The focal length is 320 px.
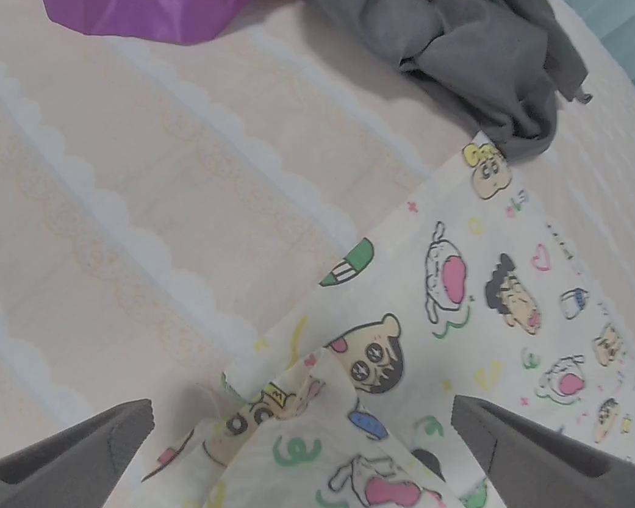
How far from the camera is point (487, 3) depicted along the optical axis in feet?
0.576

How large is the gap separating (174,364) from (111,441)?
0.064 metres

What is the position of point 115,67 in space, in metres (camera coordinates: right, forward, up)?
(-0.121, 0.152, 0.114)

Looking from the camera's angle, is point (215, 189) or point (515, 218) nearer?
point (215, 189)

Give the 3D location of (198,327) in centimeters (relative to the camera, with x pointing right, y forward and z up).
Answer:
(-5.4, 13.5, -3.4)

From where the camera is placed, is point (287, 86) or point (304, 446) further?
point (287, 86)

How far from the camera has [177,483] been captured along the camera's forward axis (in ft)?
0.352

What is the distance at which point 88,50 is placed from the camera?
14.9 cm

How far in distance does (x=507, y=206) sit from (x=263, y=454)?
223mm

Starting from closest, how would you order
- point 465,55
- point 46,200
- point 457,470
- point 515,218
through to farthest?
point 46,200 < point 457,470 < point 465,55 < point 515,218

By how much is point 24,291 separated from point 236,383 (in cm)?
10.9

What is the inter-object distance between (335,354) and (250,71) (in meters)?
0.175

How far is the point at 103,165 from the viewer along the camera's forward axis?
138 mm

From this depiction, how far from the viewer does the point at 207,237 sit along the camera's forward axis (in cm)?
14.7

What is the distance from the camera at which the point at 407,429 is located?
147mm

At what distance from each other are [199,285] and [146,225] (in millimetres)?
39

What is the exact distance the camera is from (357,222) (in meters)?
0.174

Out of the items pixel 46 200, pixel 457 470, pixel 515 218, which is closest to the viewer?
pixel 46 200

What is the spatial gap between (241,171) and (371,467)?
163 mm

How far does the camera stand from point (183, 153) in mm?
153

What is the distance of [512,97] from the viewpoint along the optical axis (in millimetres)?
183

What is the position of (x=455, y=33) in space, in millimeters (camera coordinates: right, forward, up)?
(93, 174, 146)

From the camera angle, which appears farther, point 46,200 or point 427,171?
point 427,171
